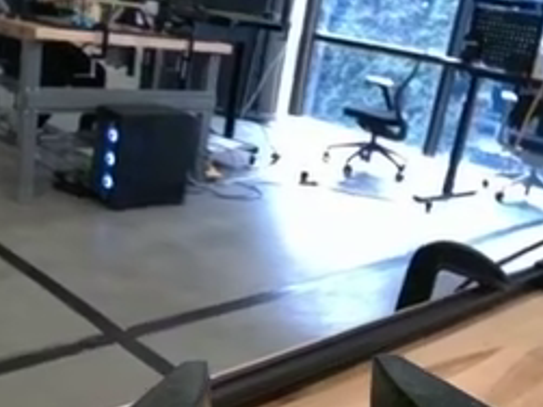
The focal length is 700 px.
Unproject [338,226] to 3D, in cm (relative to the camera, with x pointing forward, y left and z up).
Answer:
(364.7, -33.7, -12.3)

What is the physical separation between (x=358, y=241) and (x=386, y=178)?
153.6cm

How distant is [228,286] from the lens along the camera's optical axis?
8.760ft

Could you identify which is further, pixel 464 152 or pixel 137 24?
pixel 464 152

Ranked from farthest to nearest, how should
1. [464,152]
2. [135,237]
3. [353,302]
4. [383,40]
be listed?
[383,40]
[464,152]
[135,237]
[353,302]

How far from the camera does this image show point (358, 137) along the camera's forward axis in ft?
17.631

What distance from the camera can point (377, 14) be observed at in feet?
17.417

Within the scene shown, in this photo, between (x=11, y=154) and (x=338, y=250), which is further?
(x=11, y=154)

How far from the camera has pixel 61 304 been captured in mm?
2352

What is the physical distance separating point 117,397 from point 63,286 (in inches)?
28.33

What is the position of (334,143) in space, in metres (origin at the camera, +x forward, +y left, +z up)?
(5.161, -0.441, 0.418)

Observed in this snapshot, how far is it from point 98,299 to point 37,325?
0.269 m

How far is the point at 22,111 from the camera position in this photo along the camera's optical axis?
2999 millimetres

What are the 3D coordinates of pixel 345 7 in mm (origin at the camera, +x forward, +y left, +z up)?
(5465, -539, 1458)

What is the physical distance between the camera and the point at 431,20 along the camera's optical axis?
5091 mm

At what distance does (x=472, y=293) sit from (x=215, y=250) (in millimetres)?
2368

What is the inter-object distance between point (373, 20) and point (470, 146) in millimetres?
1210

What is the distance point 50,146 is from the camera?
3600mm

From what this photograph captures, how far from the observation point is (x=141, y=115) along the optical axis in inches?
126.34

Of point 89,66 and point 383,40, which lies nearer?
point 89,66

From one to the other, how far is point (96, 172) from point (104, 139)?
0.176 meters

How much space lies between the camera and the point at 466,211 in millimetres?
4315

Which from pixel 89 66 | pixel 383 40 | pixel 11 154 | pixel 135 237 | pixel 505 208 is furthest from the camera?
pixel 383 40
